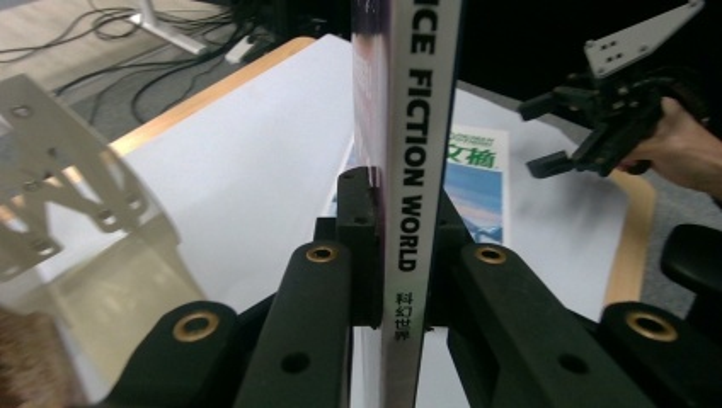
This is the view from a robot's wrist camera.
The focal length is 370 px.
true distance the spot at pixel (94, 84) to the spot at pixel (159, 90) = 28 centimetres
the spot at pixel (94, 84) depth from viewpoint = 155 centimetres
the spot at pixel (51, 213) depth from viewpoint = 36 centimetres
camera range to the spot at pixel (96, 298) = 31 centimetres
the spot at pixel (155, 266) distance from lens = 33 centimetres
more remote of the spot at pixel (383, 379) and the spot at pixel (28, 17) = the spot at pixel (28, 17)
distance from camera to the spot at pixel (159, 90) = 156 centimetres
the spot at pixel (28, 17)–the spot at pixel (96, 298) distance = 233 centimetres
